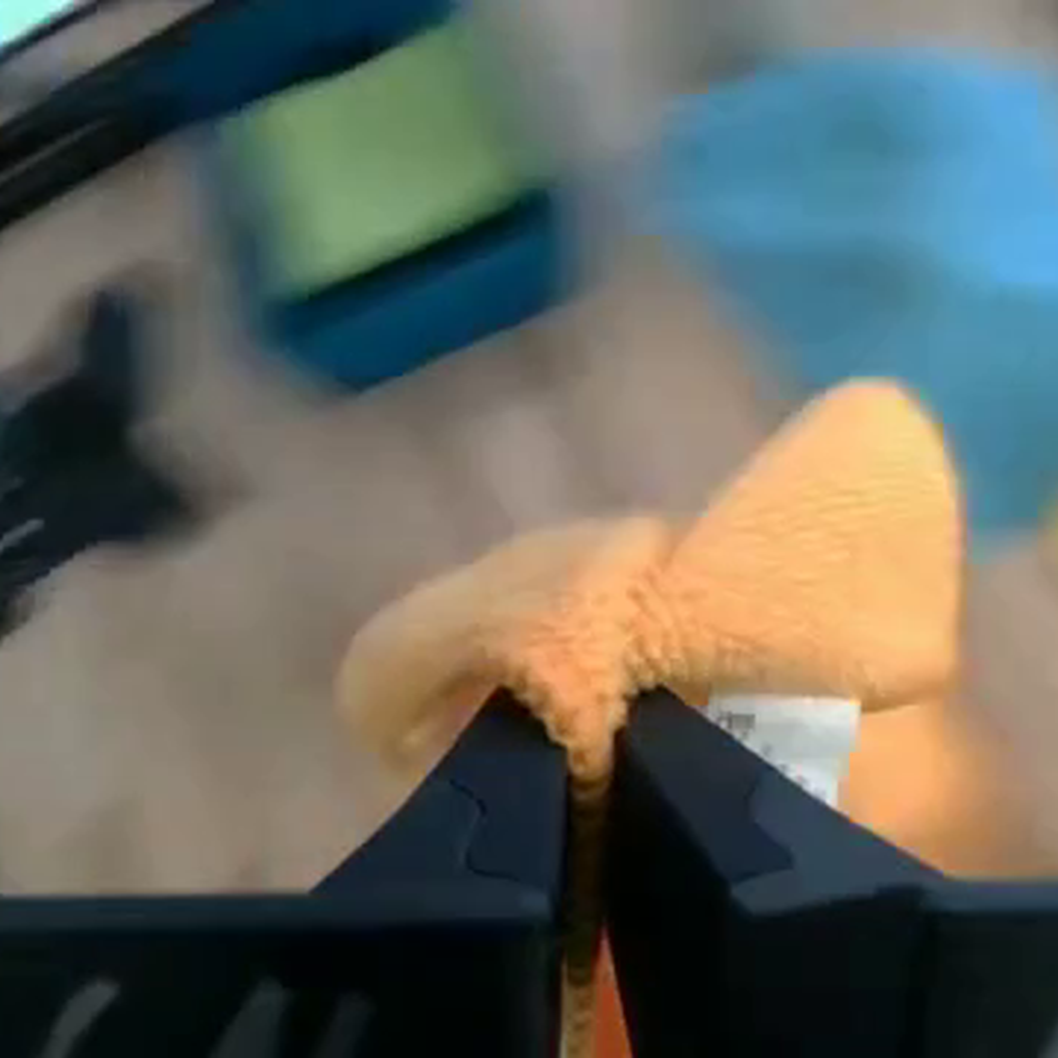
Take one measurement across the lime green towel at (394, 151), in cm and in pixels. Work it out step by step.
Physical span ≈ 15.1 cm
Opposite edges: (263, 207), (501, 106)
Span in pixels = sqrt((501 - 263)^2 + (207 - 106)^2) = 259 px
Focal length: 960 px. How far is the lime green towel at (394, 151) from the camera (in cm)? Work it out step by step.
Distance from the camera = focal length * physical span / span in pixels = 960 * 15.1 / 259 = 56.0 cm
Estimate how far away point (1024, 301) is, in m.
0.41
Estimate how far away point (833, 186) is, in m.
0.45
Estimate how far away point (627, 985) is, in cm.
8.2
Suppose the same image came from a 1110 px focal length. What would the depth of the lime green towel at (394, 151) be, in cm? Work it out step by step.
Distance from the camera = focal length * physical span / span in pixels = 1110 * 15.1 / 259 = 64.7 cm
